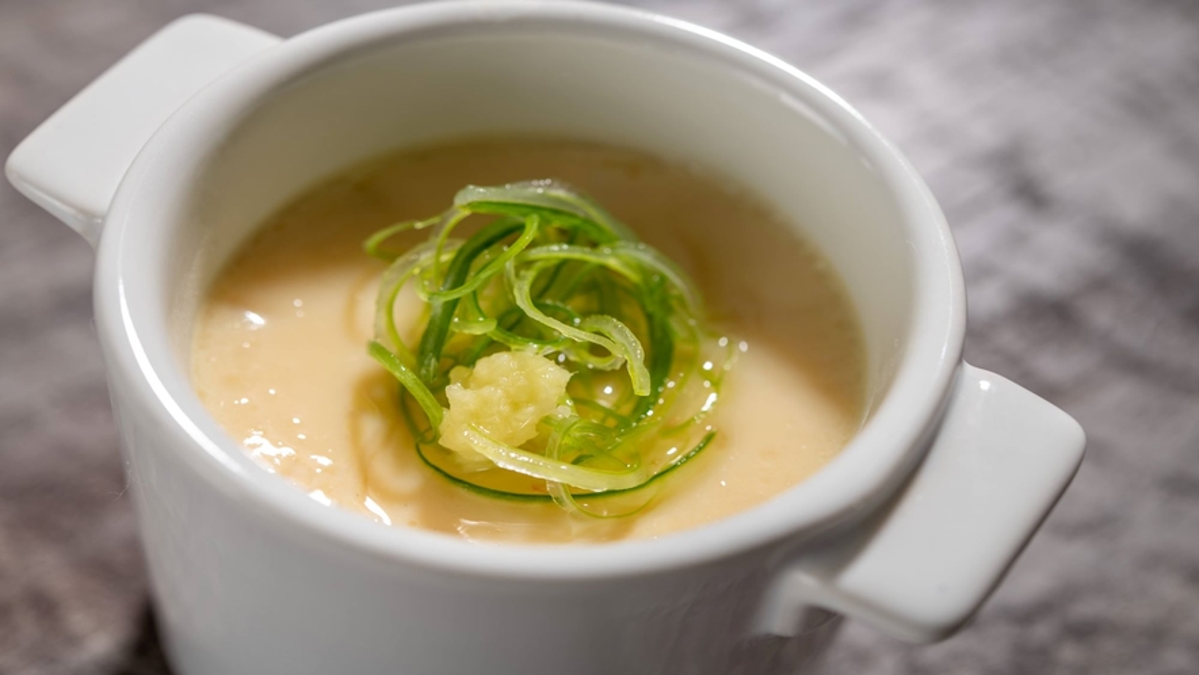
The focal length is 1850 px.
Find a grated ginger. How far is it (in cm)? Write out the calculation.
Pixel: (503, 399)
Endpoints: (440, 427), (568, 370)
Size in pixels = sqrt((568 - 440)^2 + (427 - 370)^2) = 140 px
Actual size ≈ 1.3 cm
Depth = focal length * actual size / size in pixels = 1850 * 1.3 / 140 = 17.2 cm
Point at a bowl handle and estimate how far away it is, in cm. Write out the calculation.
Pixel: (942, 521)
Endpoints: (779, 635), (1064, 412)
Size in pixels = sqrt((1064 - 779)^2 + (635 - 412)^2) = 362 px
Actual size ≈ 3.0 cm
Depth = focal length * actual size / size in pixels = 1850 * 3.0 / 362 = 15.3 cm
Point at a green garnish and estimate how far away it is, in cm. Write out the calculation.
Pixel: (548, 330)
Endpoints: (382, 229), (691, 457)
Size in pixels = sqrt((691 - 382)^2 + (457 - 229)^2) = 384 px
Actual size ≈ 3.8 cm
Depth = focal length * actual size / size in pixels = 1850 * 3.8 / 384 = 18.3 cm
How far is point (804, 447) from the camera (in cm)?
18.1
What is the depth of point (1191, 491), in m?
0.229
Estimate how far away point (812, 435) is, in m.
0.183
